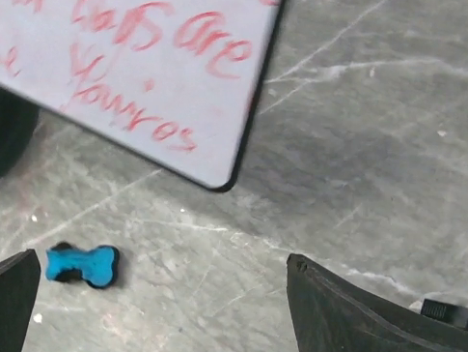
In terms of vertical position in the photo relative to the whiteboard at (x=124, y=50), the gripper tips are further down.
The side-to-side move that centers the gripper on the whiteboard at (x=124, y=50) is 0.03 m to the left.
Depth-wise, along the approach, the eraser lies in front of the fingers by 0.13 m.
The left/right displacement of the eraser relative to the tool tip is 0.08 m to the left.
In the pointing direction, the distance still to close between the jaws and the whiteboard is 0.17 m.
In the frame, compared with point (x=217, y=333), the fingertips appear higher.
